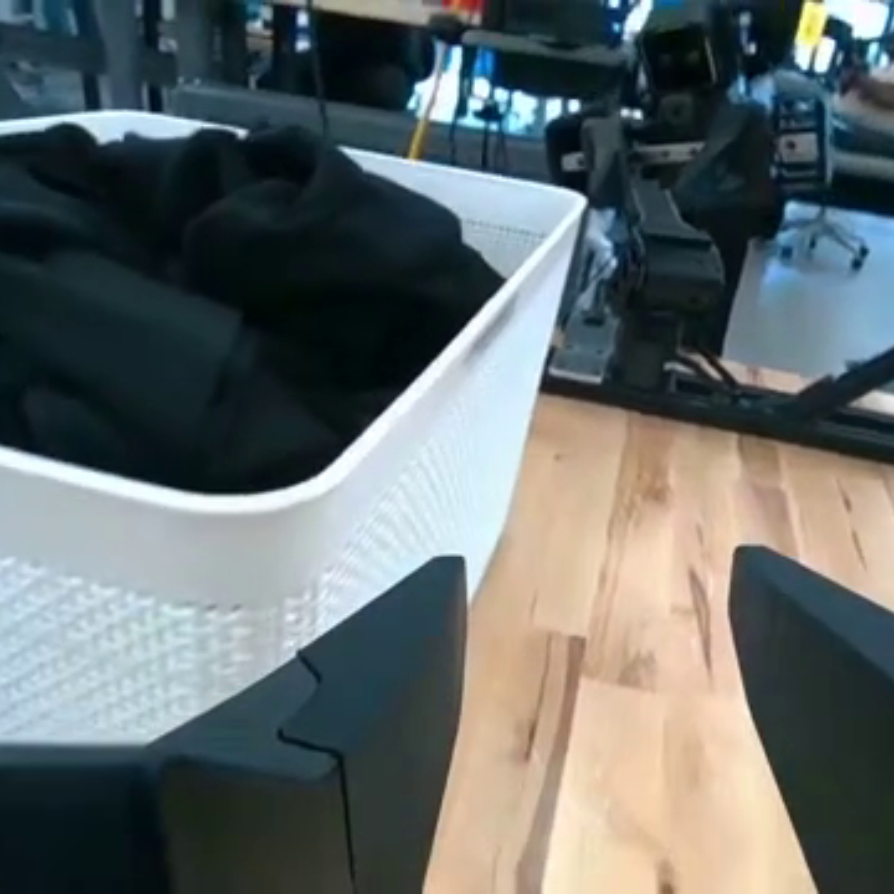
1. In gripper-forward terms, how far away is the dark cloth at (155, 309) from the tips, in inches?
6.2 inches.
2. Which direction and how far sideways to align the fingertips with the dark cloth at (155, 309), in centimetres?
Left by 12.8 centimetres.
